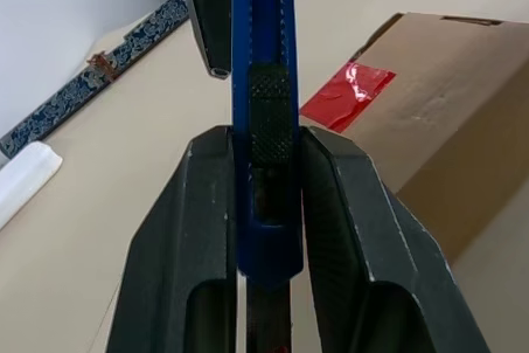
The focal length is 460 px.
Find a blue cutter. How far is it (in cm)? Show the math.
Location: (263, 53)
Endpoints: (232, 70), (297, 69)
Apparent size = sqrt((297 - 232)^2 + (70 - 69)^2) = 65 px
Physical size: about 1.4 cm
Depth = focal length * physical size / apparent size = 460 * 1.4 / 65 = 9.9 cm
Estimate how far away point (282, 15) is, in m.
0.10
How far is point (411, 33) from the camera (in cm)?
23.3
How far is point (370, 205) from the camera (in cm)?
6.7
